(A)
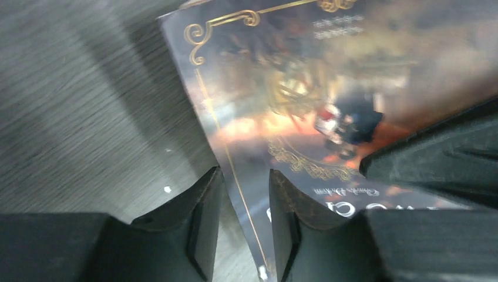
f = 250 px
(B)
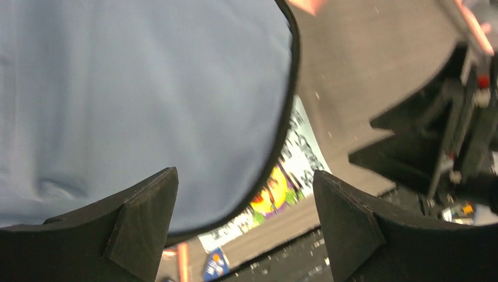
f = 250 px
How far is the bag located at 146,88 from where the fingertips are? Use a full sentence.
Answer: The bag located at 146,88 sits 154mm from the gripper's fingertips.
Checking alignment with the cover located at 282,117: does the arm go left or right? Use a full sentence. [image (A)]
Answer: To center on the cover located at 282,117, the arm must translate right.
